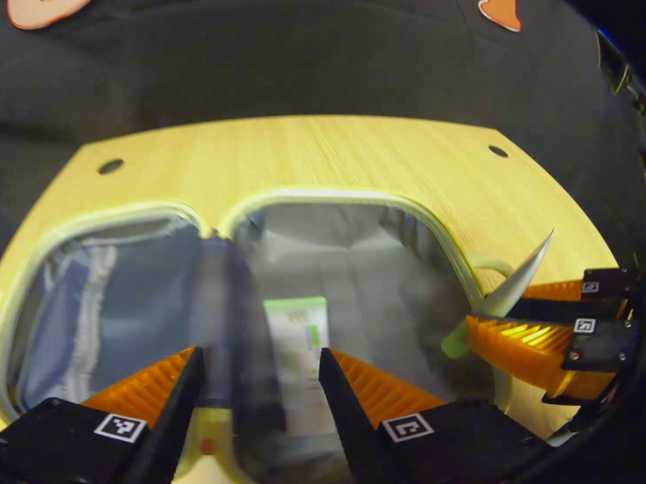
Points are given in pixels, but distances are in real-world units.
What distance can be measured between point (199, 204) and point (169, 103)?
1.027ft

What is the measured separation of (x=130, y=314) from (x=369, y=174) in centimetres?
41.4

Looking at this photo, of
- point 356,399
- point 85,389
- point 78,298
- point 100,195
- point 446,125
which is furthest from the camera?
point 446,125

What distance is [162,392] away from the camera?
86 mm

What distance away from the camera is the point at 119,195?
36.4 centimetres

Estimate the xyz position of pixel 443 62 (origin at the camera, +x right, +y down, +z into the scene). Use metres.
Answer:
(0.306, -0.445, 0.474)

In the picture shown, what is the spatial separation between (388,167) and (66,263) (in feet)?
1.704

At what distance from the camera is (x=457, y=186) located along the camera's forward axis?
0.454 m

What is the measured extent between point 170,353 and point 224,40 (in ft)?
1.805

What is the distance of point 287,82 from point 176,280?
0.483 metres

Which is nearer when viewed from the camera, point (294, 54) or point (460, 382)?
point (460, 382)

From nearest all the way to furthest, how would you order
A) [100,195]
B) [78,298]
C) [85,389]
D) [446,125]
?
[85,389]
[78,298]
[100,195]
[446,125]

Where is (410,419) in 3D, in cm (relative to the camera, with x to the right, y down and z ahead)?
(3.2, 6.3, 7.1)

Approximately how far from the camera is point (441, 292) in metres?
0.269

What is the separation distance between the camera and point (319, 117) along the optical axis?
0.592m

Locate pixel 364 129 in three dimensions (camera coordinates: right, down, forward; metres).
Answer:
(0.100, -0.273, 0.565)

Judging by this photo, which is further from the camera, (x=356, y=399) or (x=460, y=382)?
(x=460, y=382)

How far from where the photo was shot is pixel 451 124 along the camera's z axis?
2.148ft

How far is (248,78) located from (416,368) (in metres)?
0.591

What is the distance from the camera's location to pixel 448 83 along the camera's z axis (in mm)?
532

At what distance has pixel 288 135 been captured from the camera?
20.79 inches

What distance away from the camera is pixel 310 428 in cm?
18.4

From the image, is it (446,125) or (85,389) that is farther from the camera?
(446,125)
